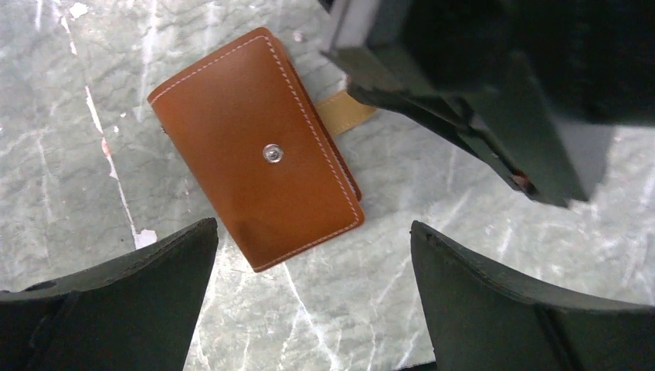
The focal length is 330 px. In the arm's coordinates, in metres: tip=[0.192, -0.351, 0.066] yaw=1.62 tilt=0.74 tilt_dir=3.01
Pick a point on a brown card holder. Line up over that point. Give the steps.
Brown card holder: at (242, 124)
Spot straight below the gripper: (309, 216)
Gap right in the picture ≈ -0.031 m
Gap up in the picture ≈ 0.046 m
Picture right, in the arm's axes = (cos(yaw), sin(yaw)) = (cos(1.62), sin(1.62)) = (-0.049, 0.999)
Picture up, in the arm's axes = (-sin(yaw), cos(yaw)) = (-0.999, -0.049)
Move = gap right * picture right + gap up * picture up = -0.031 * (-0.049, 0.999) + 0.046 * (-0.999, -0.049) = (-0.044, -0.033) m
Target = tip + move = (0.192, -0.351) + (-0.044, -0.033) = (0.148, -0.384) m
Length of the move = sqrt((-0.044)^2 + (-0.033)^2) = 0.055 m
Lined up to begin with (within 0.02 m)? 0.055 >= 0.02, so no
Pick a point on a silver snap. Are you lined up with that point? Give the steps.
Silver snap: at (273, 152)
Spot straight below the gripper: (309, 216)
Gap right in the picture ≈ -0.016 m
Gap up in the picture ≈ 0.032 m
Picture right, in the arm's axes = (cos(yaw), sin(yaw)) = (cos(1.62), sin(1.62)) = (-0.049, 0.999)
Picture up, in the arm's axes = (-sin(yaw), cos(yaw)) = (-0.999, -0.049)
Move = gap right * picture right + gap up * picture up = -0.016 * (-0.049, 0.999) + 0.032 * (-0.999, -0.049) = (-0.031, -0.018) m
Target = tip + move = (0.192, -0.351) + (-0.031, -0.018) = (0.161, -0.369) m
Length of the move = sqrt((-0.031)^2 + (-0.018)^2) = 0.036 m
Lined up (within 0.02 m)? 0.036 >= 0.02, so no
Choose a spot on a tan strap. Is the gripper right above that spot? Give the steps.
Tan strap: at (342, 111)
Spot straight below the gripper: (309, 216)
Gap right in the picture ≈ 0.023 m
Gap up in the picture ≈ 0.053 m
Picture right, in the arm's axes = (cos(yaw), sin(yaw)) = (cos(1.62), sin(1.62)) = (-0.049, 0.999)
Picture up, in the arm's axes = (-sin(yaw), cos(yaw)) = (-0.999, -0.049)
Move = gap right * picture right + gap up * picture up = 0.023 * (-0.049, 0.999) + 0.053 * (-0.999, -0.049) = (-0.054, 0.020) m
Target = tip + move = (0.192, -0.351) + (-0.054, 0.020) = (0.138, -0.331) m
Length of the move = sqrt((-0.054)^2 + 0.020^2) = 0.058 m
Lined up (within 0.02 m)? 0.058 >= 0.02, so no
